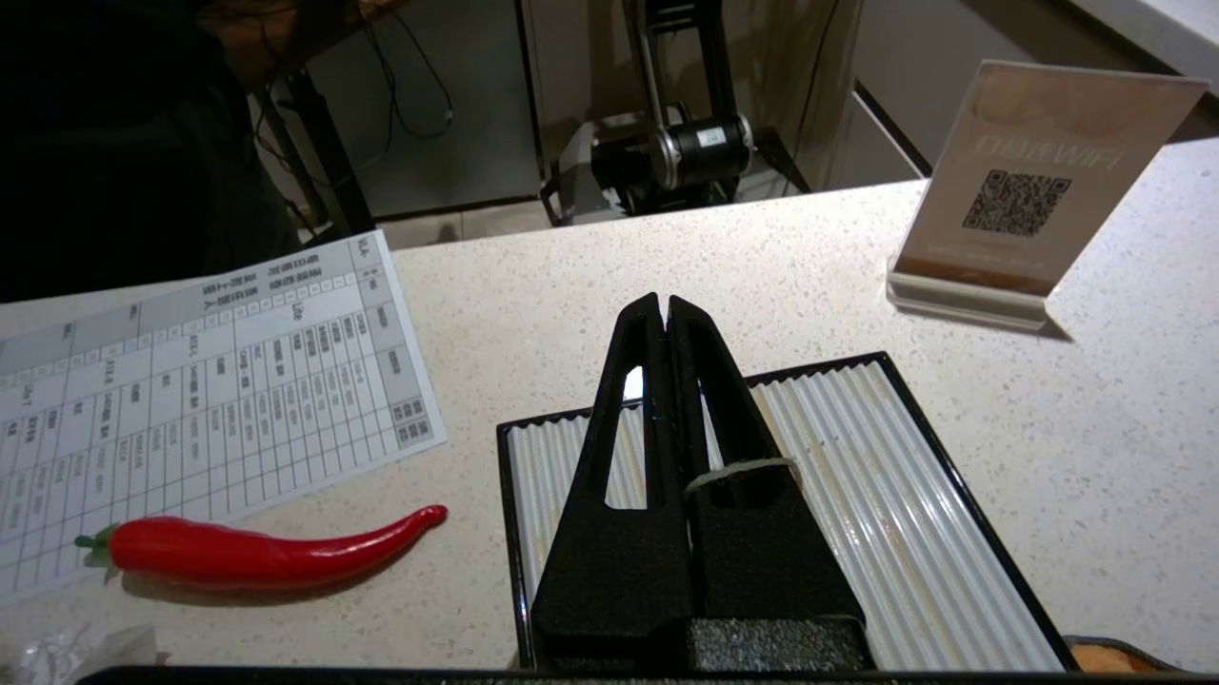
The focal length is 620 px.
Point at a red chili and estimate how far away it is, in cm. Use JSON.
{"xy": [257, 551], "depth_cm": 29.8}
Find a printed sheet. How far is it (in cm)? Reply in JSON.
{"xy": [190, 401], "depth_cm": 38.0}
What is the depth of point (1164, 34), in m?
0.670
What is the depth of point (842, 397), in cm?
19.4
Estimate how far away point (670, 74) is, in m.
1.715
